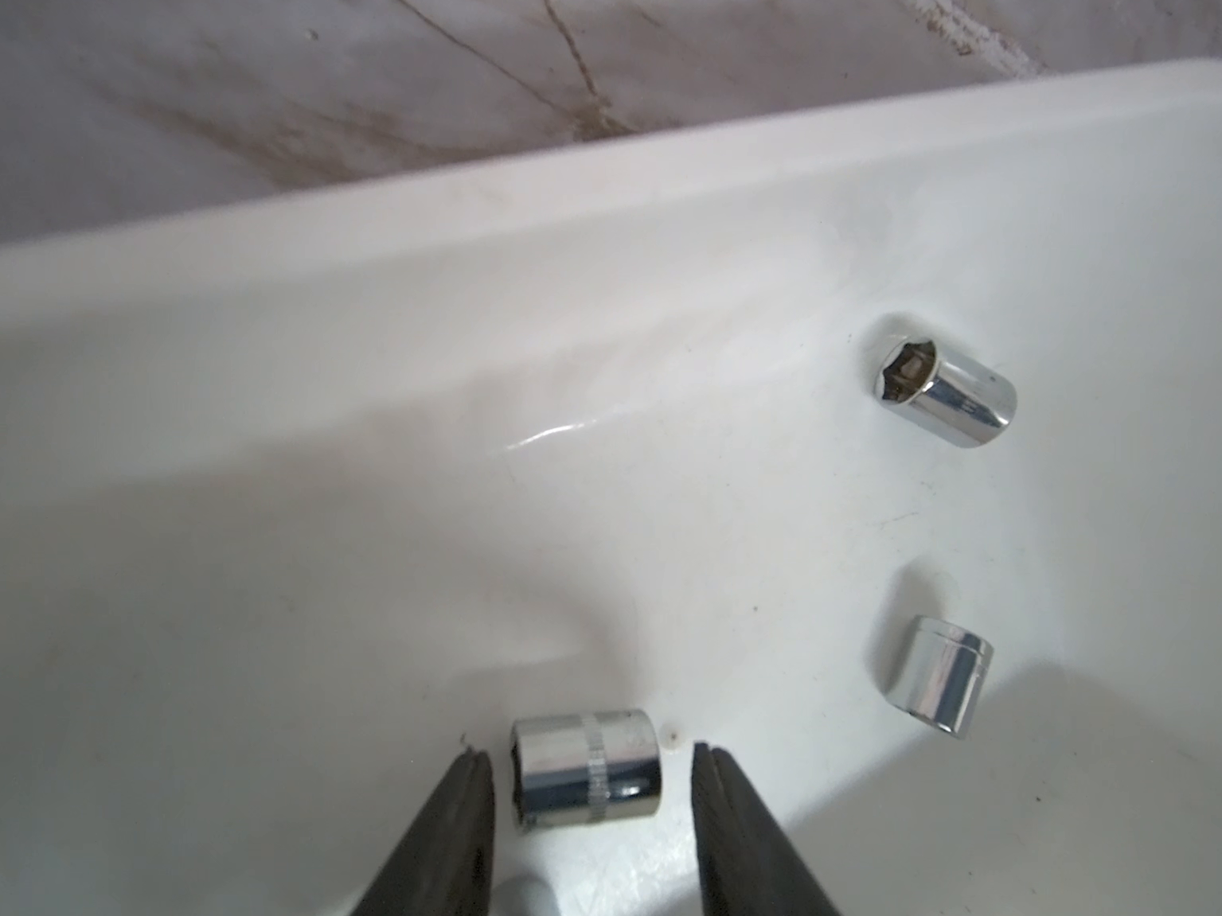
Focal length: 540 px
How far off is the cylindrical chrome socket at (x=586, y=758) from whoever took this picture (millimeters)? 95 millimeters
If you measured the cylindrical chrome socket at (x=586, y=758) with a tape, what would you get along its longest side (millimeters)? 26 millimeters
